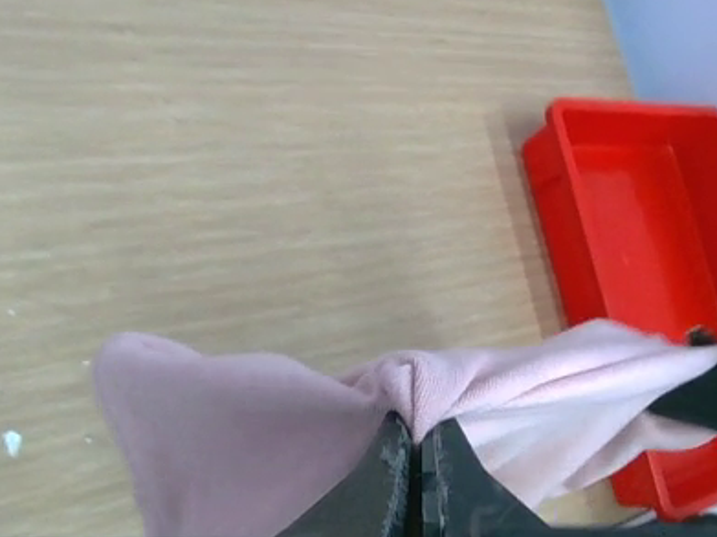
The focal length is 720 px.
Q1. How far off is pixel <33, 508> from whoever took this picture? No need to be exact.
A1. around 0.49 m

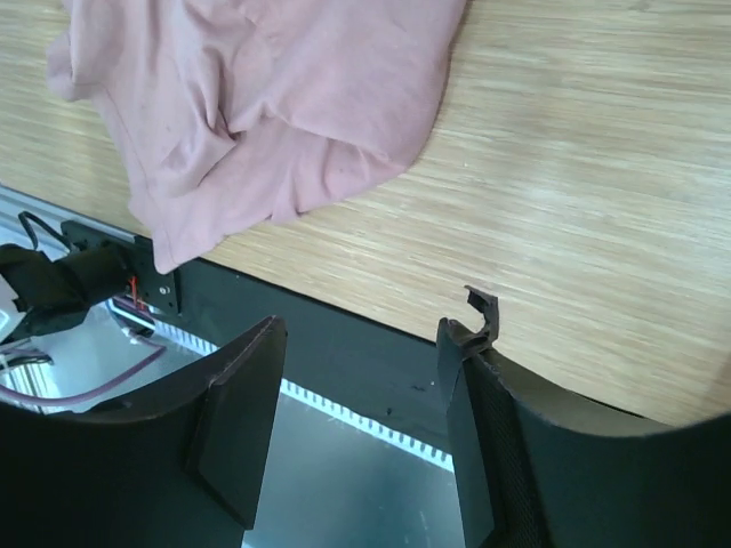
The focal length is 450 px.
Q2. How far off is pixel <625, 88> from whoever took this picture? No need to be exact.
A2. around 0.24 m

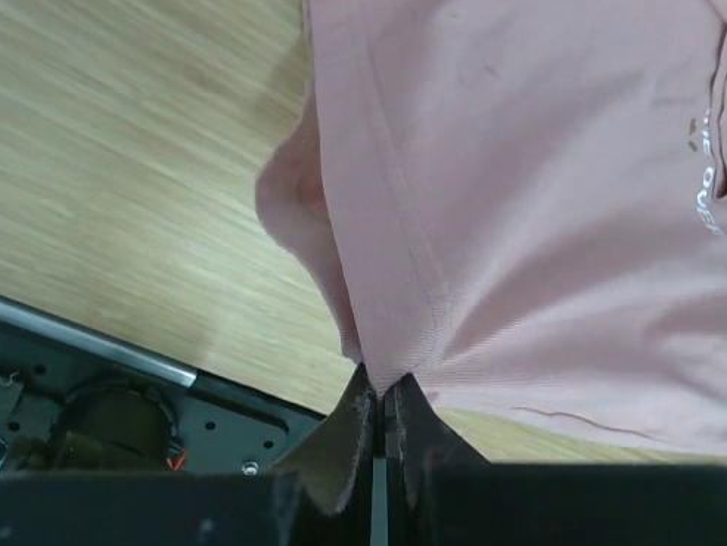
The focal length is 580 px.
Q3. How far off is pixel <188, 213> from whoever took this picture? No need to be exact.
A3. around 0.33 m

